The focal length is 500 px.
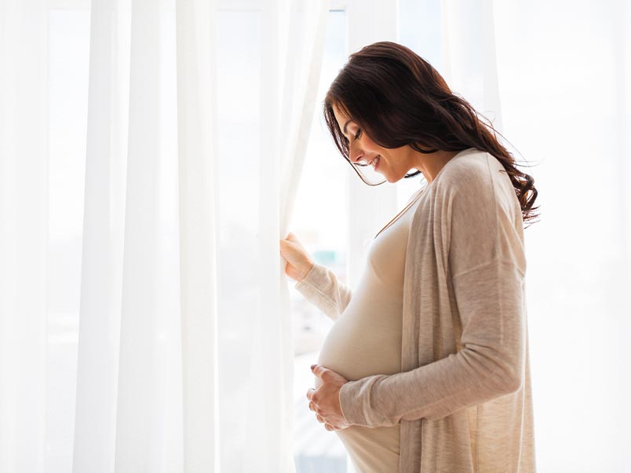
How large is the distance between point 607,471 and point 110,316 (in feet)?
3.68

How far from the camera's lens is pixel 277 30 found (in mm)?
1026

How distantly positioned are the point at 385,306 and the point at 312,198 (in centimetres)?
47

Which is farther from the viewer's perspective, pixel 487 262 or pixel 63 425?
pixel 63 425

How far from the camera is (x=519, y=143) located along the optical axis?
43.6 inches

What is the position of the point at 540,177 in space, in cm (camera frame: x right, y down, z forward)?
(50, -13, 111)

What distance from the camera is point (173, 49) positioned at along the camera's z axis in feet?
3.53

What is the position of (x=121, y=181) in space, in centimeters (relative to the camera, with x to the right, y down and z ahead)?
(-41, -12, 107)

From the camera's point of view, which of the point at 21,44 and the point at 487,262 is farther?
the point at 21,44

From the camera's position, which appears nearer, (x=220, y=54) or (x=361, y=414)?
(x=361, y=414)

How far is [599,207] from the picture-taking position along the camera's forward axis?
1107mm

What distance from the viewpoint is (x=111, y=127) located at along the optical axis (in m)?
1.06

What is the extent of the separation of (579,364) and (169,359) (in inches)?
34.8

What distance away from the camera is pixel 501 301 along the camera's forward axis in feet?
2.29

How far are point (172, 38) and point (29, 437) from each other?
91cm

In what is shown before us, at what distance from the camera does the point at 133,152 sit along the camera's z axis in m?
1.03

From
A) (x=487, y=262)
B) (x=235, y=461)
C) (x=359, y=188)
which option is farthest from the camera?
(x=359, y=188)

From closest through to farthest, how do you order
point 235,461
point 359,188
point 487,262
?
point 487,262, point 235,461, point 359,188

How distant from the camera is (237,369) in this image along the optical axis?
1009 millimetres

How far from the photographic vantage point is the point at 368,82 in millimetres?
874

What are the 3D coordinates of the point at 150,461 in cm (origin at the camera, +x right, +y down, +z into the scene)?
(-34, 46, 102)

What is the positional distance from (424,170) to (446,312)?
11.7 inches

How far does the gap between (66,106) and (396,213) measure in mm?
787
